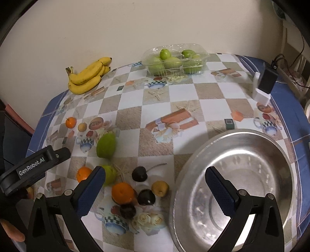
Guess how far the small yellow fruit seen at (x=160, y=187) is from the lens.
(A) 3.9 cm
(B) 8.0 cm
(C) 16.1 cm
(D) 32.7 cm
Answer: (C) 16.1 cm
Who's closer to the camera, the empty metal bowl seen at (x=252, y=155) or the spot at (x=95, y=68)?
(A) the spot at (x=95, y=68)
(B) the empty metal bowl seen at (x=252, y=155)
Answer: (B) the empty metal bowl seen at (x=252, y=155)
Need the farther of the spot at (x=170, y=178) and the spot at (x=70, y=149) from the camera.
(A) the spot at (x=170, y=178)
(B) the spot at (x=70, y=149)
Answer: (B) the spot at (x=70, y=149)
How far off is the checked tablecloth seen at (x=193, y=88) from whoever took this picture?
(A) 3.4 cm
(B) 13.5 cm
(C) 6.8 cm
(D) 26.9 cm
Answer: (D) 26.9 cm
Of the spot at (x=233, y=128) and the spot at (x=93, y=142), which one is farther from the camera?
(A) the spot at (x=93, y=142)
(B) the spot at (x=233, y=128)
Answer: (A) the spot at (x=93, y=142)
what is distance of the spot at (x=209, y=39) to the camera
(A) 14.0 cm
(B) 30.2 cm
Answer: (B) 30.2 cm
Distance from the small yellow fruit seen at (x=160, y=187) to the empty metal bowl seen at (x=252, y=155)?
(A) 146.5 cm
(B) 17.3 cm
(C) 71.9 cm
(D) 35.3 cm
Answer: (B) 17.3 cm
